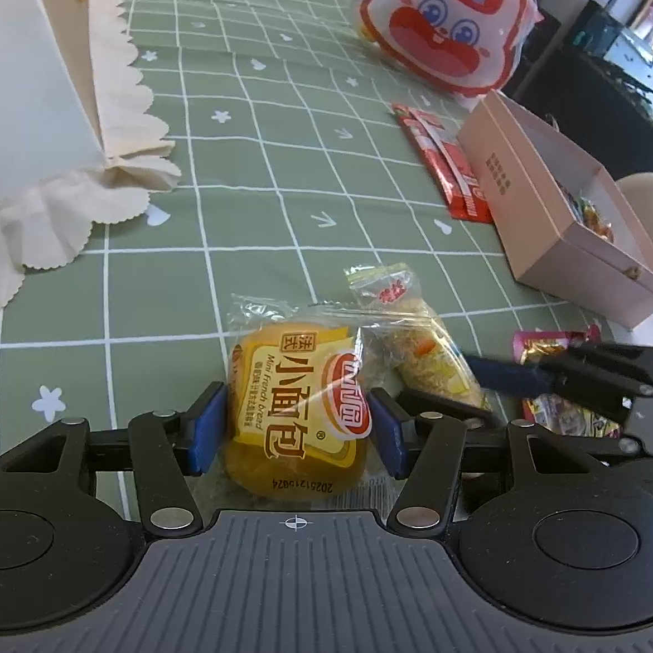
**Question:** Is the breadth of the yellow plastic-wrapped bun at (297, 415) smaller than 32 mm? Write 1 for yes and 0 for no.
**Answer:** 0

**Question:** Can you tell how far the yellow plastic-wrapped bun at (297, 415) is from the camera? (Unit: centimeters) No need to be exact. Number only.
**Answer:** 12

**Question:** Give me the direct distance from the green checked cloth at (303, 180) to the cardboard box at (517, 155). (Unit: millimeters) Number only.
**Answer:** 185

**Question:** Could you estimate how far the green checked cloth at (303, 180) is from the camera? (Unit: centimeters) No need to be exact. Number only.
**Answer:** 26

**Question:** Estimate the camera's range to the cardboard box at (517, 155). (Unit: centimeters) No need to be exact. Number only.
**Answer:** 29

